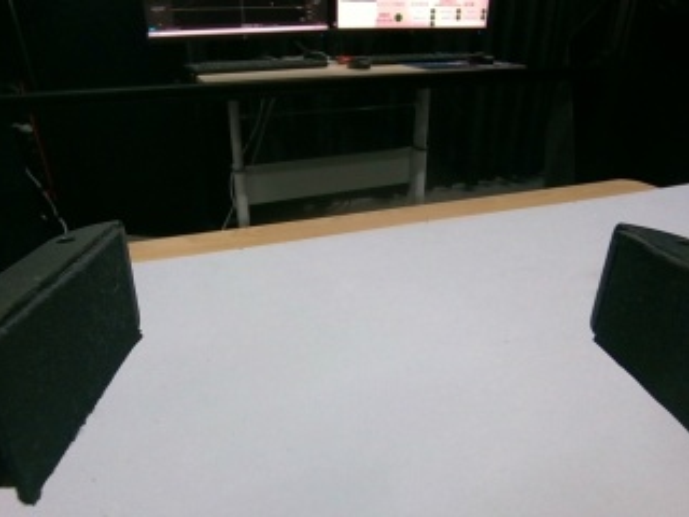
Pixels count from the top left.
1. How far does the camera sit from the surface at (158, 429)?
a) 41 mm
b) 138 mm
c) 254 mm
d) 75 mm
c) 254 mm
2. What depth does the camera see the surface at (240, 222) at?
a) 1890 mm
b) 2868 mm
a) 1890 mm
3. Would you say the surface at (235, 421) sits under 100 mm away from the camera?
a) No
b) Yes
a) No
